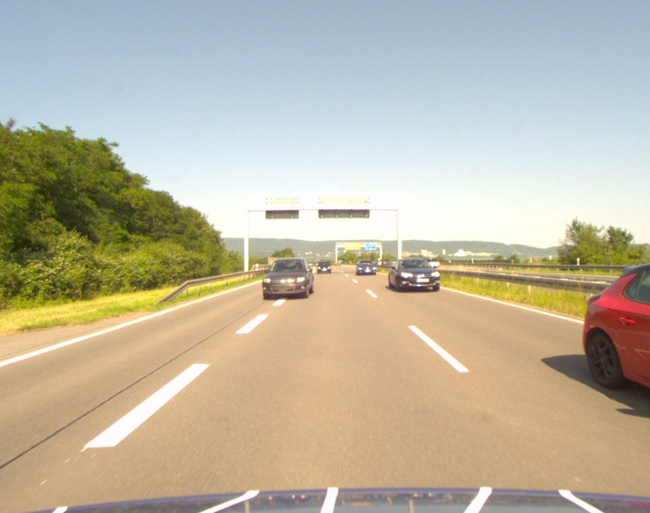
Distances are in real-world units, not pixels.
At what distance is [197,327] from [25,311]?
1394 centimetres

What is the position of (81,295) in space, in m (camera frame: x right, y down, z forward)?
(-13.89, 2.26, 26.09)

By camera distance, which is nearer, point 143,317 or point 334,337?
point 334,337

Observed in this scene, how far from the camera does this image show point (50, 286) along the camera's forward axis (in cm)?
2420

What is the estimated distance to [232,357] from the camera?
7929 millimetres

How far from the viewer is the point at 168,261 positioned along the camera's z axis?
1443 inches

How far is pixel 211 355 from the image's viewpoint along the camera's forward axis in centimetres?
813

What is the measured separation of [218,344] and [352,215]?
37924mm

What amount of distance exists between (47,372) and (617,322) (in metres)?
8.21

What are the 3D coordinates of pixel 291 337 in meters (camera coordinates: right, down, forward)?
(-0.69, 1.74, 9.59)

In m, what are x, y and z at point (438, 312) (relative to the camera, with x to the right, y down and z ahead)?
(3.24, 1.61, 12.85)

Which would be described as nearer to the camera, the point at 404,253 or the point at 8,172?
the point at 8,172

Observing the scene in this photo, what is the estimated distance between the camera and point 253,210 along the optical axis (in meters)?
45.5

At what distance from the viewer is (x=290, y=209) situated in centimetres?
4546

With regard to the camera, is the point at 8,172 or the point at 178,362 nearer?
the point at 178,362

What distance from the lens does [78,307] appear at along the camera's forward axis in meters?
21.4

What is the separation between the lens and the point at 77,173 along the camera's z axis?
3300 centimetres

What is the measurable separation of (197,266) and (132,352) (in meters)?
33.6

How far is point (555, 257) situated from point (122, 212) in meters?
43.3

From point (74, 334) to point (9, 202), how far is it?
45.1ft

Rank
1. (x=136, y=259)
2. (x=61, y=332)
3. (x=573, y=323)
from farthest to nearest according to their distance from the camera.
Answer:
1. (x=136, y=259)
2. (x=61, y=332)
3. (x=573, y=323)

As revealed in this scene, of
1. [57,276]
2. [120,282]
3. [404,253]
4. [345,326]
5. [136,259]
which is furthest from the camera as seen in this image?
[404,253]

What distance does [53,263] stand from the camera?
25237 mm
